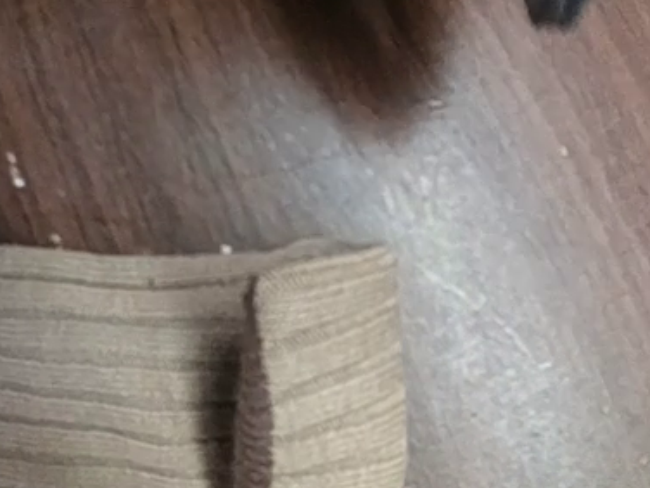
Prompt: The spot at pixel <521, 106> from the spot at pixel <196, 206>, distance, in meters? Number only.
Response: 0.065

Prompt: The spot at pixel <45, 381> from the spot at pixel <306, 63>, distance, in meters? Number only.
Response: 0.071

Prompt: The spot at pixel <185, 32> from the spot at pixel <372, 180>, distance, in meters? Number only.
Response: 0.043

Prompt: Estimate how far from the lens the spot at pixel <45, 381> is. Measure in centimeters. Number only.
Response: 8.6

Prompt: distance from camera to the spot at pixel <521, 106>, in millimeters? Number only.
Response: 108

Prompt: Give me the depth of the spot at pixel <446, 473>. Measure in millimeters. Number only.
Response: 102

